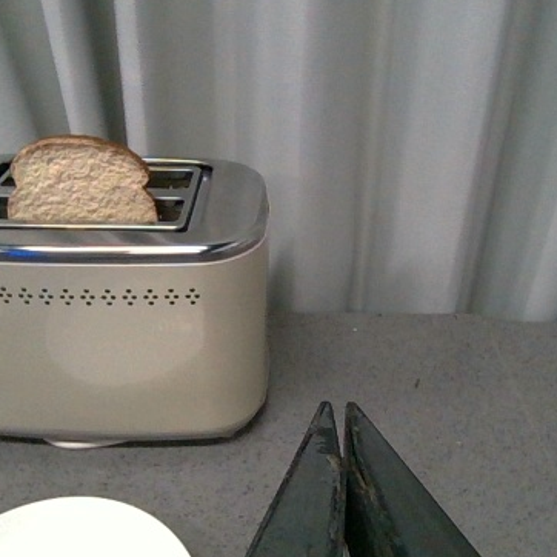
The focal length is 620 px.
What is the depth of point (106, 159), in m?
0.413
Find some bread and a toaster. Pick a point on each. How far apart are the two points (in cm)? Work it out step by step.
Bread: at (71, 177), depth: about 41.8 cm
Toaster: at (74, 334), depth: about 40.9 cm
Difference across the image: about 10.7 cm
Depth difference = 41.8 - 40.9 = 0.9 cm
Distance = sqrt(difference across the image^2 + depth difference^2) = sqrt(10.7^2 + 0.9^2) = 10.7 cm
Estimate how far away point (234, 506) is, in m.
0.435
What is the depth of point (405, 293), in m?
0.659
